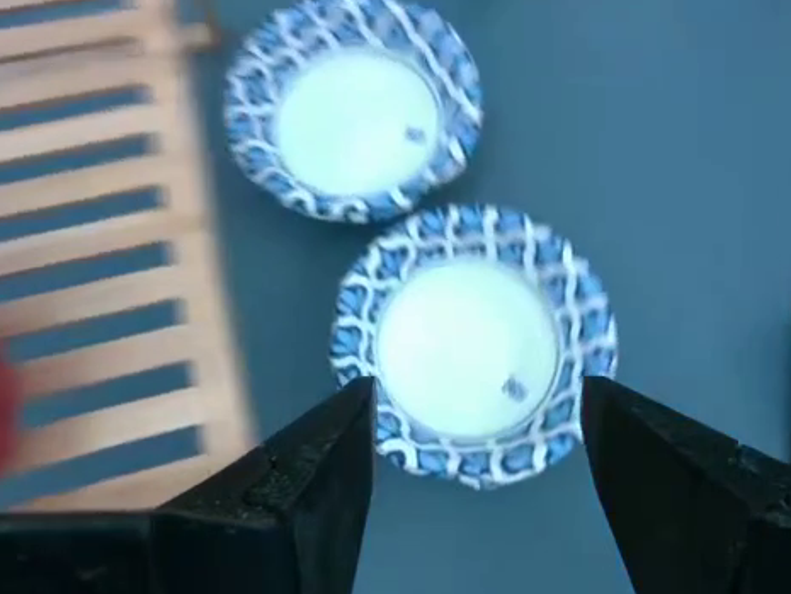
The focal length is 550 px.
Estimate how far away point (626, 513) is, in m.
0.09
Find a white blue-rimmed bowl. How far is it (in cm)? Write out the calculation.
Position in the image: (354, 87)
Opposite edges: (225, 108), (480, 108)
Span in pixels = 480 − 225 = 255 px
Real span ≈ 18.6 cm
Depth = focal length × real span ÷ span in pixels = 550 × 18.6 ÷ 255 = 40.1 cm
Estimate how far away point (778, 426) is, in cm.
40.6
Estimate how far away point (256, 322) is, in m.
0.41
